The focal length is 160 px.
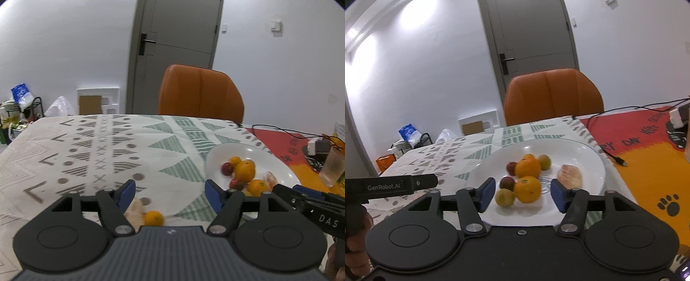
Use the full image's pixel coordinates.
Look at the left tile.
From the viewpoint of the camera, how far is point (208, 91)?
773 mm

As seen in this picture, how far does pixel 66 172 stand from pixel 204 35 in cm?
175.1

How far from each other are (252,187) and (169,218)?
0.14m

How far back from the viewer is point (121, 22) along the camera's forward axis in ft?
3.77

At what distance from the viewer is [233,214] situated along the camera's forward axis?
71 millimetres

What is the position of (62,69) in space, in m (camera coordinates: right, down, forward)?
(-1.102, -0.754, 1.218)

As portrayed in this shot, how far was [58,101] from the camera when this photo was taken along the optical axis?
1228mm

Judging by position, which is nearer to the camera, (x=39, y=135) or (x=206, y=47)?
(x=39, y=135)

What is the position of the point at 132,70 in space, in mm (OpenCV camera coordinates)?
(-384, -729, 1441)

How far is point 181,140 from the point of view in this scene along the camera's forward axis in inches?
14.87

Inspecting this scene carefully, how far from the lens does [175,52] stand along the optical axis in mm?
1435

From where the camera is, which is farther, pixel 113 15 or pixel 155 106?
pixel 155 106

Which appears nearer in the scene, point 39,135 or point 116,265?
point 116,265

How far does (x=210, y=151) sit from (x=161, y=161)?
9.1 cm

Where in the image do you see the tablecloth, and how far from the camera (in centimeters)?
(97, 151), 29.3 centimeters

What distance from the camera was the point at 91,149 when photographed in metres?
0.30

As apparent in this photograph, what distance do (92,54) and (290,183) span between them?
1704 mm

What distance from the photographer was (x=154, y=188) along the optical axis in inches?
9.50
